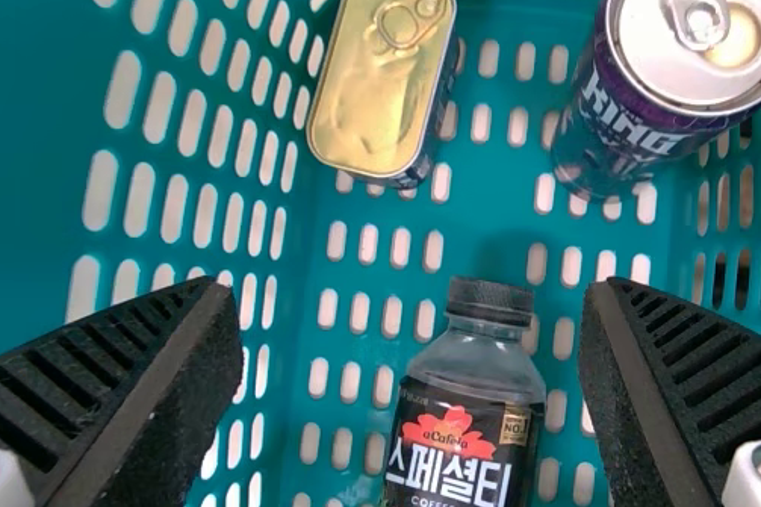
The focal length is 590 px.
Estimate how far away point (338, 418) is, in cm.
31.7
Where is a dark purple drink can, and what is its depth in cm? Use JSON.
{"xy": [699, 21], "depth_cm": 16.7}
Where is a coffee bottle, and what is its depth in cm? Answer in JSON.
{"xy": [459, 477], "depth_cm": 24.1}
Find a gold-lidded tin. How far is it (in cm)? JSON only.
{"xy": [382, 71], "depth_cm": 28.0}
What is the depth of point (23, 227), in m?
0.16
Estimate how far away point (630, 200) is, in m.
0.32
